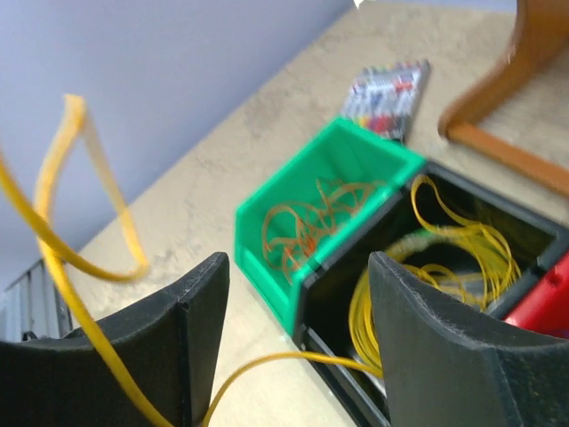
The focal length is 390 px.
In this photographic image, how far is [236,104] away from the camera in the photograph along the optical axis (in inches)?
28.74

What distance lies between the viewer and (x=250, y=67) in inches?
27.99

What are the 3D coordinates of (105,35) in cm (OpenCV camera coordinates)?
(-26.2, -26.2, 57.9)

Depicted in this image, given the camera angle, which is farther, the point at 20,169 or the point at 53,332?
the point at 20,169

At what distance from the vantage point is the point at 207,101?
0.699 m

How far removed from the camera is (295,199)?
39.6 centimetres

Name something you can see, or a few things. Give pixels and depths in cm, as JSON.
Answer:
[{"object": "green bin", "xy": [335, 134], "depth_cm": 38.5}]

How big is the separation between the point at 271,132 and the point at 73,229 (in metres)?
0.388

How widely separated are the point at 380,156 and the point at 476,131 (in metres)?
0.103

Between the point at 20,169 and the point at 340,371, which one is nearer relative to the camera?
the point at 340,371

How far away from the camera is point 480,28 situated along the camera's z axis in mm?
488

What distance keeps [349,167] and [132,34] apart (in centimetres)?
41.6

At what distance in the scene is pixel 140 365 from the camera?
0.226ft

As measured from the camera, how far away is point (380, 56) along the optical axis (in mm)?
562

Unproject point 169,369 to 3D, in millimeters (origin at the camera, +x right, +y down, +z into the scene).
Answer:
(-25, 33, 83)

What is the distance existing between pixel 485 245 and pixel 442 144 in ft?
0.514

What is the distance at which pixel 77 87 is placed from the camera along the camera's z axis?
1.940 feet
